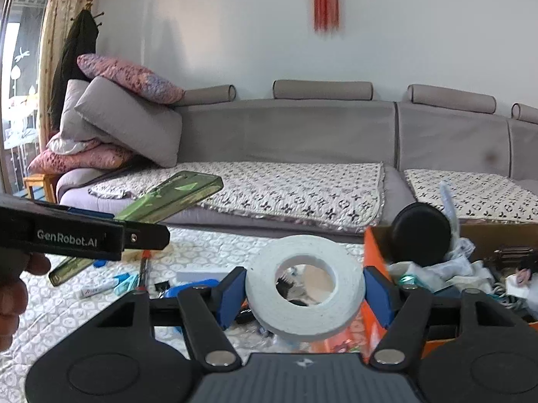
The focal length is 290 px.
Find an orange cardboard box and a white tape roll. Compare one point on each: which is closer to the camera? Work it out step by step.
Orange cardboard box: at (488, 237), depth ≈ 24.1 cm
White tape roll: at (316, 322), depth ≈ 9.6 cm
Compare the depths: 9.6 < 24.1
Closer: white tape roll
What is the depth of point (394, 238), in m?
0.229
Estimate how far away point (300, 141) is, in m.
1.199
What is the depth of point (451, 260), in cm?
22.4
